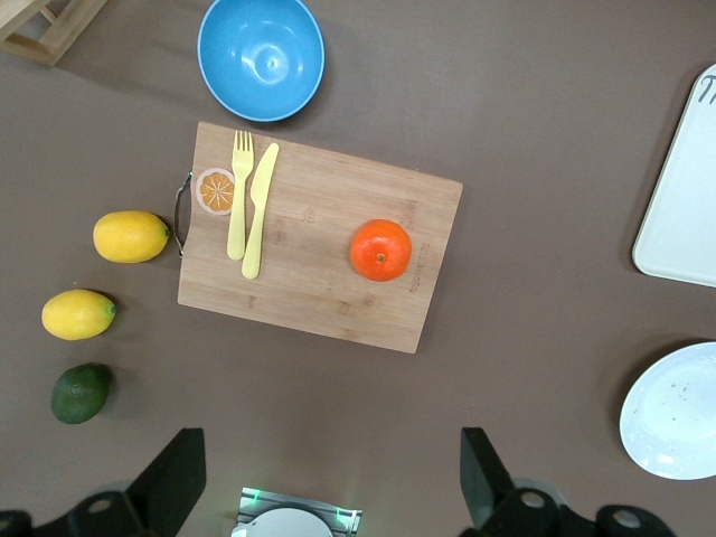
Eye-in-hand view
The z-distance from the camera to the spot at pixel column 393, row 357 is 60.9 cm.
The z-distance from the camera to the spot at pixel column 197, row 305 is 57.7 cm.
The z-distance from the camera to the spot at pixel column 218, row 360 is 60.9 cm.
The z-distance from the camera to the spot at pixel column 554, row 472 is 66.5 cm.
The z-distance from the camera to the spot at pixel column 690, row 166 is 53.5 cm.
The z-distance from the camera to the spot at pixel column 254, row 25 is 47.7 cm.
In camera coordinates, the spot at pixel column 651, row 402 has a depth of 62.3 cm.
